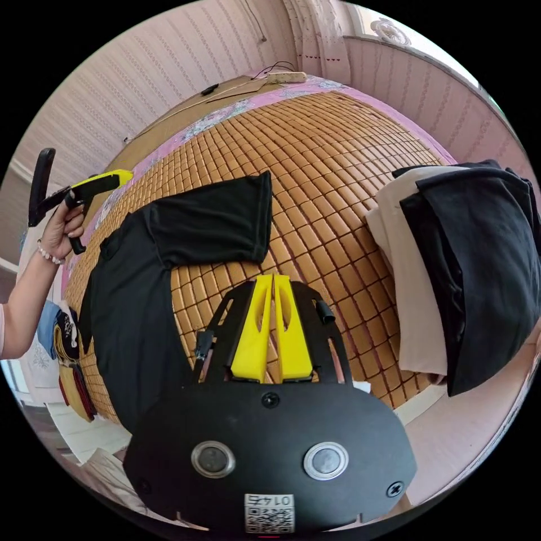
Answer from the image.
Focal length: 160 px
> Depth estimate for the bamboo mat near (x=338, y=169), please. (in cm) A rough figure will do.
It's 22 cm away.
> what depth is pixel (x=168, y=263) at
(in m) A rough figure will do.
0.25 m from the camera.
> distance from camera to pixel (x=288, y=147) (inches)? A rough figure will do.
Pixel (x=288, y=147) sits about 10 in away.
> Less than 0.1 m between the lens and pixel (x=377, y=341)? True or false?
false
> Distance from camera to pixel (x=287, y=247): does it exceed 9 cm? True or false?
true
